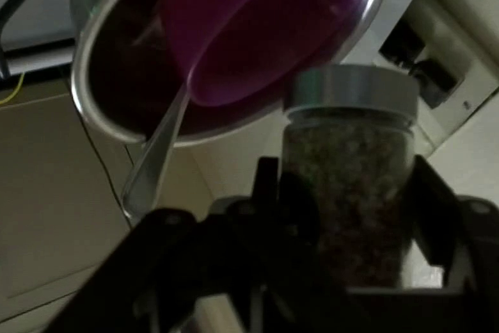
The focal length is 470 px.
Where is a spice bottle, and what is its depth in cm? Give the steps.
Location: (352, 102)
Endpoints: (283, 171), (407, 179)
Size in pixels = sqrt((407 - 283)^2 + (179 - 171)^2) = 124 px
Real size ≈ 3.8 cm
Depth = focal length * real size / size in pixels = 470 * 3.8 / 124 = 14.4 cm
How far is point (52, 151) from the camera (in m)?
1.510
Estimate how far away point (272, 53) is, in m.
0.288
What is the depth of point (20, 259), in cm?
130.2
